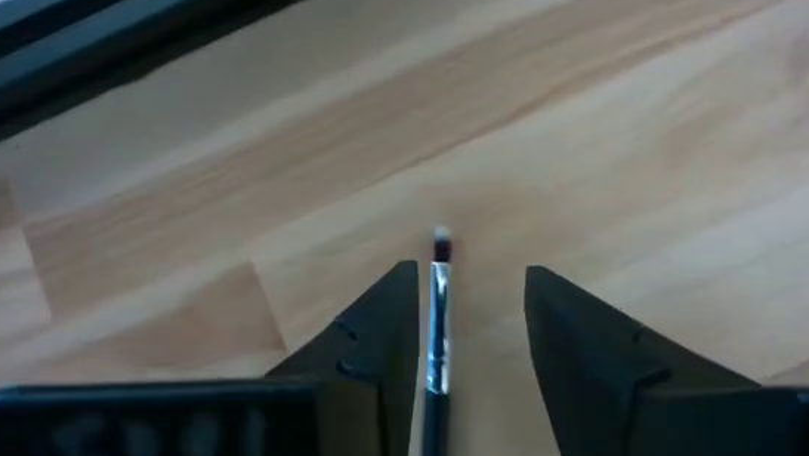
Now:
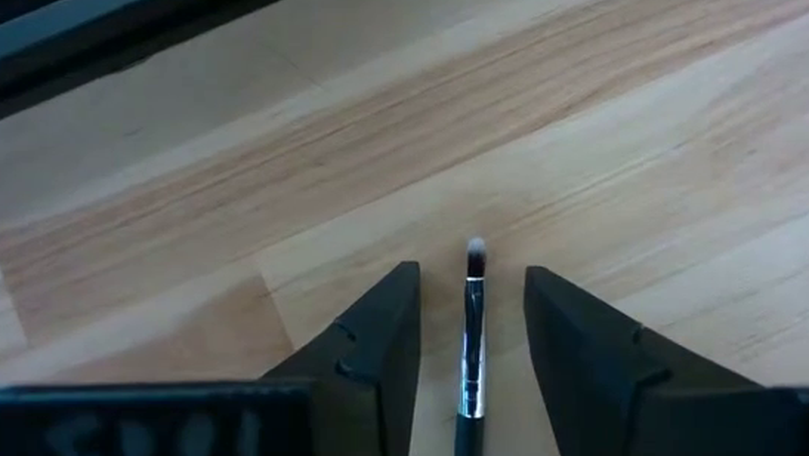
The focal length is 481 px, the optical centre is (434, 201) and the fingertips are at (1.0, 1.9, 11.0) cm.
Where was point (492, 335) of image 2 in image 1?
[461, 317]
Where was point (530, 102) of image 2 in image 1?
[496, 101]
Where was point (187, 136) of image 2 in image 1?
[192, 137]
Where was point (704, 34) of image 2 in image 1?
[659, 34]
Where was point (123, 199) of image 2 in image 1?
[136, 192]
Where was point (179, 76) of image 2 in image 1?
[186, 84]
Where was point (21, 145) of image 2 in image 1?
[50, 148]
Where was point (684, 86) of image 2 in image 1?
[639, 83]
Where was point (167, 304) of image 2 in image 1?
[170, 286]
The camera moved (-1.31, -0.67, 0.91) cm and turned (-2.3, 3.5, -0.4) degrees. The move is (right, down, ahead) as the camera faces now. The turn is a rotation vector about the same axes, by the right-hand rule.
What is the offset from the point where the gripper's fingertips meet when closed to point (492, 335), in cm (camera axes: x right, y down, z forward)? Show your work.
In image 1: (461, 317)
Lens distortion: small
Without the rotation = (461, 317) rotated by (2.3, -3.5, 0.4) degrees = (431, 297)
Shift in x = 431 − 492 = -61 px
Pixels from centre = 431 − 434 = -3 px
Depth = (focal length × move right − pixels from centre × move ahead) ÷ shift = (481 × (-1.31) − (-3) × 0.91) ÷ (-61) = (-630.11 − (-2.73)) ÷ (-61) = -627.38 ÷ (-61) = 10.3 cm
Right of the camera = (x − centre x) × depth ÷ focal length = (492 − 434) × 10.3 ÷ 481 = 1.2 cm
Down from the camera = (y − centre y) × depth ÷ focal length = (335 − 201) × 10.3 ÷ 481 = 2.9 cm
Offset = (right, down, depth) − fingertips = (1.2, 2.9, 10.3) − (1.0, 1.9, 11.0) = (0.2, 1.0, -0.7) cm
Between the fingers? yes
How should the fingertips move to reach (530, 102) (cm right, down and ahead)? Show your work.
In image 1: (496, 101)
Lens distortion: small
Without the rotation = (496, 101) rotated by (2.3, -3.5, 0.4) degrees = (468, 82)
Shift in x = 468 − 530 = -62 px
Pixels from centre = 468 − 434 = 34 px
Depth = (focal length × move right − pixels from centre × move ahead) ÷ shift = (481 × (-1.31) − 34 × 0.91) ÷ (-62) = (-630.11 − 30.94) ÷ (-62) = -661.05 ÷ (-62) = 10.7 cm
Right of the camera = (x − centre x) × depth ÷ focal length = (530 − 434) × 10.7 ÷ 481 = 2.1 cm
Down from the camera = (y − centre y) × depth ÷ focal length = (102 − 201) × 10.7 ÷ 481 = -2.2 cm
Offset = (right, down, depth) − fingertips = (2.1, -2.2, 10.7) − (1.0, 1.9, 11.0) = (1.1, -4.1, -0.3) cm
Between the fingers? no
